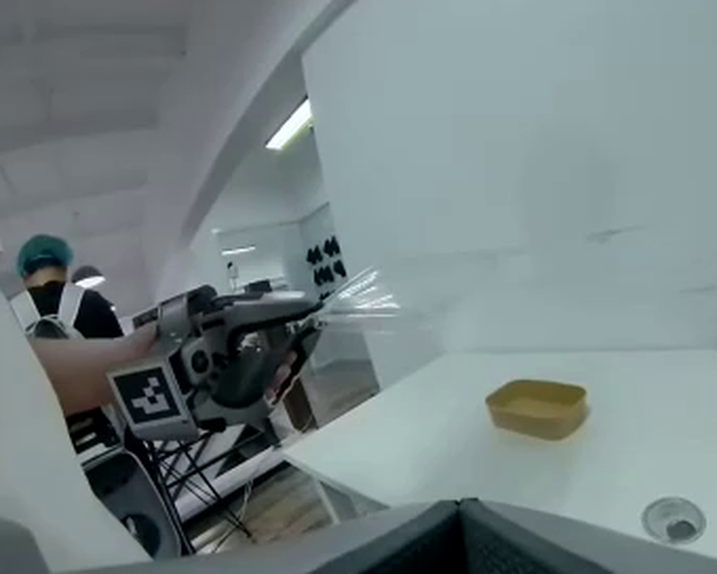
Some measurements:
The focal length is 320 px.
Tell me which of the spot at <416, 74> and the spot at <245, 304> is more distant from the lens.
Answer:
the spot at <416, 74>
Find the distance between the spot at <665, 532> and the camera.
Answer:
6.1 in
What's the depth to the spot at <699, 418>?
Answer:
10.3 in
